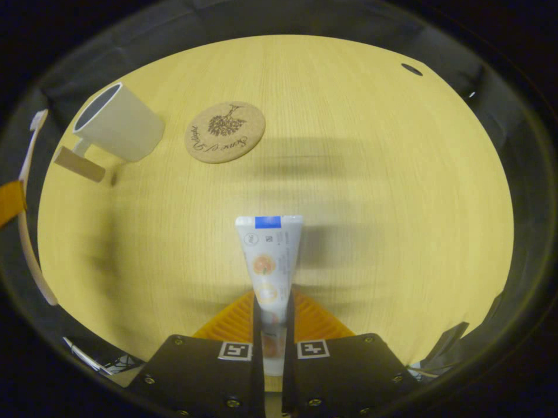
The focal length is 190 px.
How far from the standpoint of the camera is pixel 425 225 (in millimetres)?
164

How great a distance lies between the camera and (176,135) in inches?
8.27

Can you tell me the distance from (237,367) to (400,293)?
177mm

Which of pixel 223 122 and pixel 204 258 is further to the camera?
pixel 223 122

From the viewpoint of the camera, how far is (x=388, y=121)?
19.5 cm

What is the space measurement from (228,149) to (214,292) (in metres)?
0.167

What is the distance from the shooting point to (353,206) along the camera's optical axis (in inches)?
6.86

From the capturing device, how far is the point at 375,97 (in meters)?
0.206

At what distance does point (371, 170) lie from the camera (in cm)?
18.1

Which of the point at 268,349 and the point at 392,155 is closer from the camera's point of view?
the point at 268,349

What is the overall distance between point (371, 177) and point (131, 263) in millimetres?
294

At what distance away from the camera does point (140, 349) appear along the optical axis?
146 millimetres

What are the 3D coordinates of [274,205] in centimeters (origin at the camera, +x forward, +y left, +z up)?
(18.0, 0.4, 0.4)

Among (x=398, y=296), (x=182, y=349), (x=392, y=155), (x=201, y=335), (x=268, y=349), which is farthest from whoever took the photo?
(x=392, y=155)

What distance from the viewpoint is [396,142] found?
18.7 cm

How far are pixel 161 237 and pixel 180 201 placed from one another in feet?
0.162

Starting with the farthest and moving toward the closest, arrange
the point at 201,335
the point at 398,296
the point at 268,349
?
the point at 398,296, the point at 268,349, the point at 201,335

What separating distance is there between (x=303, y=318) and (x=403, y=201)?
16.0 centimetres

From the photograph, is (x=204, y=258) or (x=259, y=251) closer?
(x=259, y=251)

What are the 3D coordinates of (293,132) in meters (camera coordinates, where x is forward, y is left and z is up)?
(0.197, -0.017, 0.096)

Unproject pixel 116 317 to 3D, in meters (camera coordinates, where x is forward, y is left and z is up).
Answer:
(0.158, 0.237, -0.174)

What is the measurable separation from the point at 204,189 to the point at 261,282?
0.128m

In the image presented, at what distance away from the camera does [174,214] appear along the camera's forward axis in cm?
18.5
